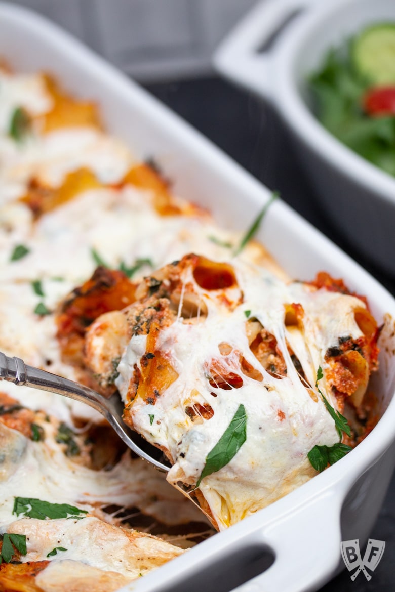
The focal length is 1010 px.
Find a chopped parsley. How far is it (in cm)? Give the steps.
Location: (227, 445)
Edges: (198, 487), (245, 410)
Size in pixels = √((245 - 198)² + (487 - 410)²) = 90 px
Real size ≈ 3.0 cm
Depth = focal length × real size / size in pixels = 1010 × 3.0 / 90 = 33.7 cm
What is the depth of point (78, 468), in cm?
39.0
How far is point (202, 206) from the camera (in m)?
0.503
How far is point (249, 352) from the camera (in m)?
0.360
